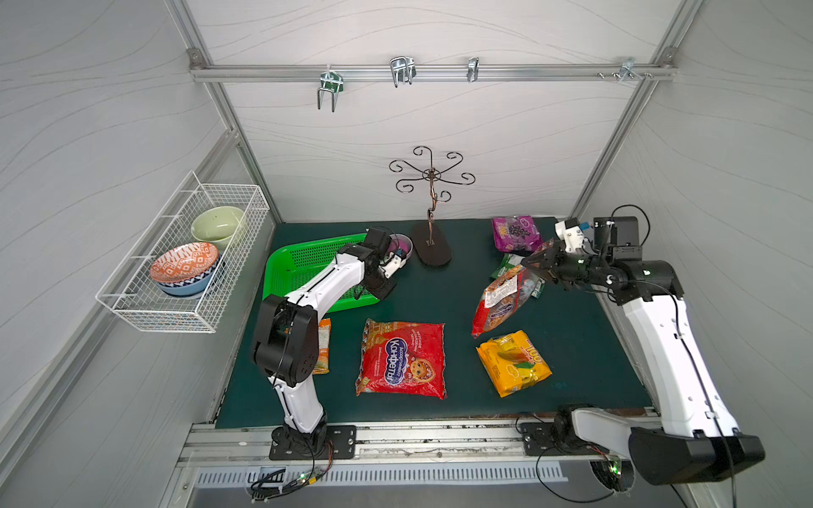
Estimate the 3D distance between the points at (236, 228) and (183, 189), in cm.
21.8
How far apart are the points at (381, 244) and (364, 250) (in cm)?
8.8
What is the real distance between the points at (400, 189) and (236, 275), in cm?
45.3
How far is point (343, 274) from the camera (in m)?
0.60
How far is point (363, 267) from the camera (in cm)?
64.8
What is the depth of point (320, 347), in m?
0.53
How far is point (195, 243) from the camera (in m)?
0.65
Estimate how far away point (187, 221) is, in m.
0.73
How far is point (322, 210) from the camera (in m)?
1.25
